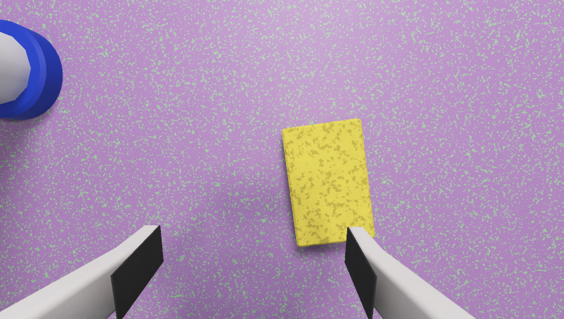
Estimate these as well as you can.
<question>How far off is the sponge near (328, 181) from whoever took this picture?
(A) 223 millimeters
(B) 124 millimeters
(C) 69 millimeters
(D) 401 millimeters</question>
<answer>(A)</answer>
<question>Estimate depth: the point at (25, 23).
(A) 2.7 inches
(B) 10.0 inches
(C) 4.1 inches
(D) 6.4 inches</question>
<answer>(B)</answer>
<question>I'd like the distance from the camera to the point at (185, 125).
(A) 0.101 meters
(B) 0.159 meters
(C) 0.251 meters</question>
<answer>(C)</answer>
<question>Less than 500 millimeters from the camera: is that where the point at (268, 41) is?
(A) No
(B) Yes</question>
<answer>(B)</answer>
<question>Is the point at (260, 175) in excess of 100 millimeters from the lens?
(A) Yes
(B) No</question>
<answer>(A)</answer>
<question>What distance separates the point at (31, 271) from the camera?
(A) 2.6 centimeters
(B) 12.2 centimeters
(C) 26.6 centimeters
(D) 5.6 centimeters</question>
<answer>(C)</answer>
